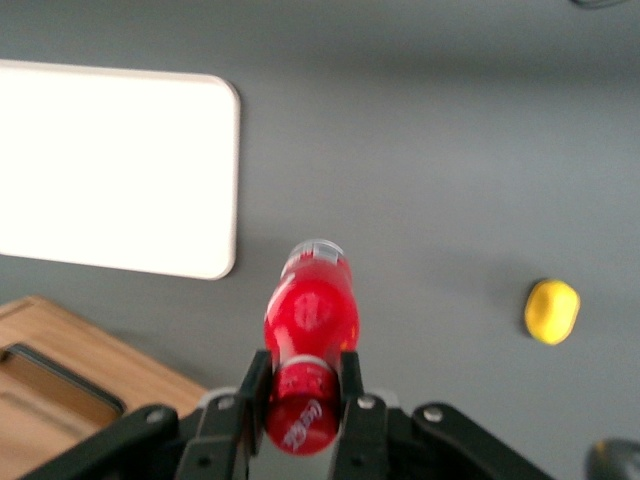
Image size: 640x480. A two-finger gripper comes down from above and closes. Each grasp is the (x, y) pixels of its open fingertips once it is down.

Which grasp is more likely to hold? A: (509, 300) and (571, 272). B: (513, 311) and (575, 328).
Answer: B

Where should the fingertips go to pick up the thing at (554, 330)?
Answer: [[518, 320], [580, 294]]

